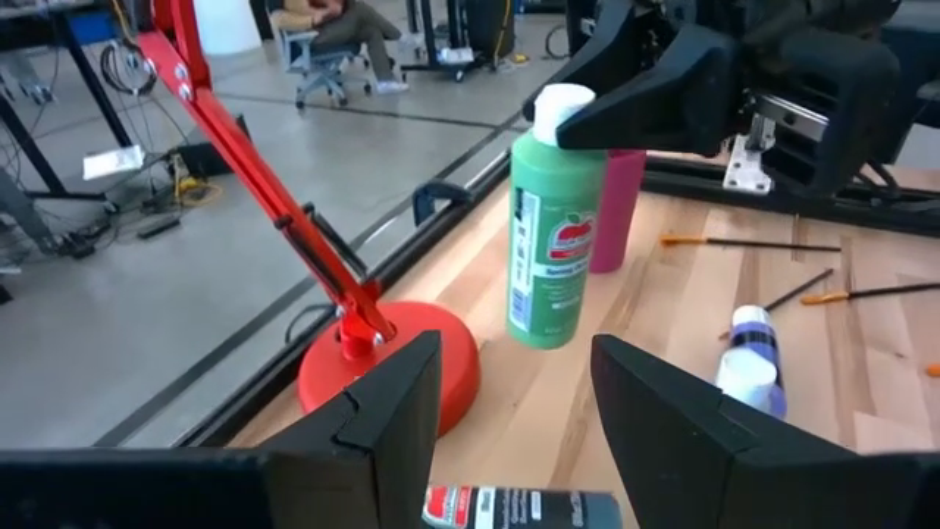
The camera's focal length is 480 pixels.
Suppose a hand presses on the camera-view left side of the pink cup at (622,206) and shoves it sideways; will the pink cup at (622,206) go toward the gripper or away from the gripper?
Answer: away from the gripper
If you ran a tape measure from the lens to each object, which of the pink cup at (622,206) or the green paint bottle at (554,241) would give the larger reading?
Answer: the pink cup
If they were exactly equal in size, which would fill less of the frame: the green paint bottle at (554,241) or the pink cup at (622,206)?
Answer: the pink cup
